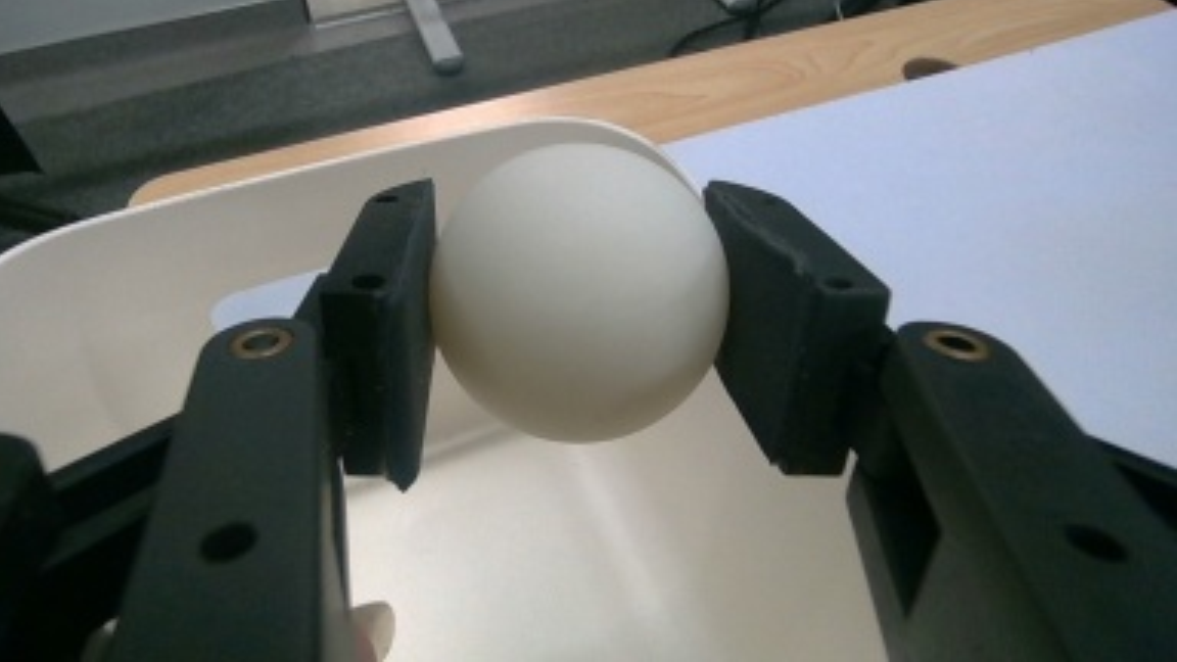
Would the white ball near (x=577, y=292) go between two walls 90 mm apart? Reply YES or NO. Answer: YES
